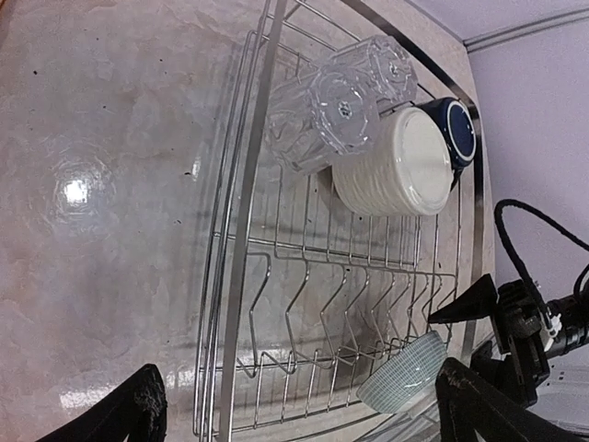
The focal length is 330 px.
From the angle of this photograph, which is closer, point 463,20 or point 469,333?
point 469,333

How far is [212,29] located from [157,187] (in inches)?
6.49

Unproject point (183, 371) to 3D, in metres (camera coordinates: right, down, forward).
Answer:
(-0.095, 0.127, 0.246)

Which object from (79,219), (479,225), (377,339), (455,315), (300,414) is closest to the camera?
(79,219)

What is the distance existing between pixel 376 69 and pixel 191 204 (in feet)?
0.612

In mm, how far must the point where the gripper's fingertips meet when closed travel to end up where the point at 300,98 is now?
163

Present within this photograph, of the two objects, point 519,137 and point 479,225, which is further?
point 519,137

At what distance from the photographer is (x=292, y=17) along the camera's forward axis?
1.087 feet

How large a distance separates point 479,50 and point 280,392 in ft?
2.989

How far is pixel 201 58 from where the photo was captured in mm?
265

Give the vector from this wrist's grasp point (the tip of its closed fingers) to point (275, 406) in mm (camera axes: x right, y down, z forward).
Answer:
(-22, 138, 203)

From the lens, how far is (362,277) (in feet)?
1.232

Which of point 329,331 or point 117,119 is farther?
point 329,331

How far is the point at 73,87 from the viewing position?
0.199 meters

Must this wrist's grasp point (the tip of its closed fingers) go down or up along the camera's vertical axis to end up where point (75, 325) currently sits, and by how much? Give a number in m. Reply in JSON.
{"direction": "down", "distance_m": 0.027}

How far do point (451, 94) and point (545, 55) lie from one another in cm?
33.7

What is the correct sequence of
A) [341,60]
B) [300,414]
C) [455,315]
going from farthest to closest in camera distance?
[300,414]
[455,315]
[341,60]

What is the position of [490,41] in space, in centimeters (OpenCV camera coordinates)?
(51.1, -47.2, 65.7)

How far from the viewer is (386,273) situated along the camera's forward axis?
402 millimetres

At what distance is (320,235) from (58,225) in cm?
24.7

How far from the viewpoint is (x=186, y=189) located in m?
0.256

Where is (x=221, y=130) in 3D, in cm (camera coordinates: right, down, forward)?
(-6.6, -8.1, 27.7)

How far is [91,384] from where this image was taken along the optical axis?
7.80 inches

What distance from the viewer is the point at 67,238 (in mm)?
198

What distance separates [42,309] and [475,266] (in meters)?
0.425

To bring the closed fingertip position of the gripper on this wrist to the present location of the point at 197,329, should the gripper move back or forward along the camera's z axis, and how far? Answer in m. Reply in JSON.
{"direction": "forward", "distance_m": 0.162}

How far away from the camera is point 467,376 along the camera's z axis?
7.7 cm
